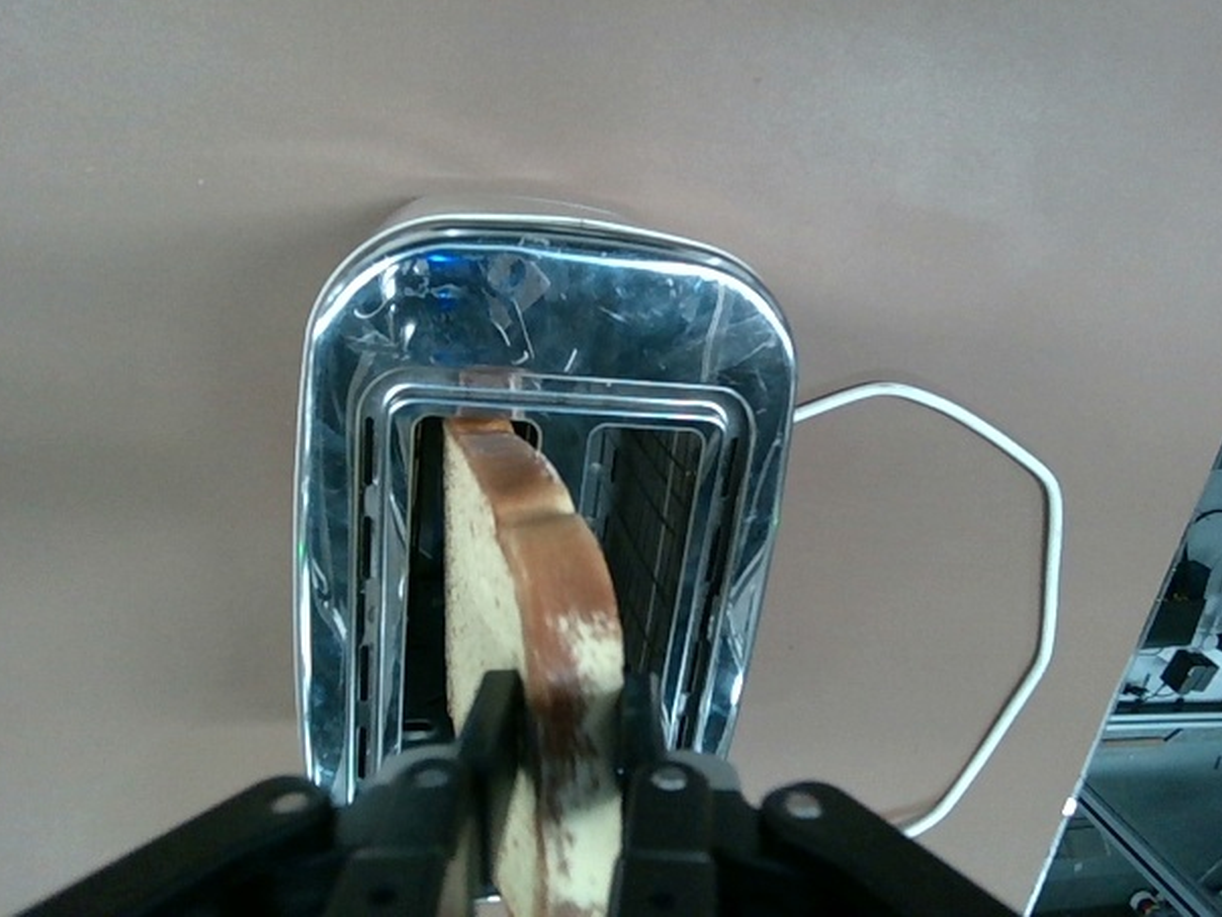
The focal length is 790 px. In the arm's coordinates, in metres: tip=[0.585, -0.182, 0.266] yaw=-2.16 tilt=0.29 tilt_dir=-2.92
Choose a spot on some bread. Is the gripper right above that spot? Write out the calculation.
Bread: at (541, 596)
Where the gripper would land: (574, 719)
Error right in the image ≈ -0.005 m
Error up in the image ≈ 0.028 m
Image right, in the arm's axes = (cos(yaw), sin(yaw)) = (cos(-2.16), sin(-2.16)) = (-0.556, -0.831)
Image up, in the arm's axes = (-sin(yaw), cos(yaw)) = (0.831, -0.556)
Move = error right × image right + error up × image up = -0.005 × (-0.556, -0.831) + 0.028 × (0.831, -0.556) = (0.026, -0.011) m
Goal = tip + move = (0.585, -0.182) + (0.026, -0.011) = (0.611, -0.193) m
Distance to move = √(0.026² + (-0.011)²) = 0.028 m
Lined up (within 0.02 m)? 0.028 ≥ 0.02, so no
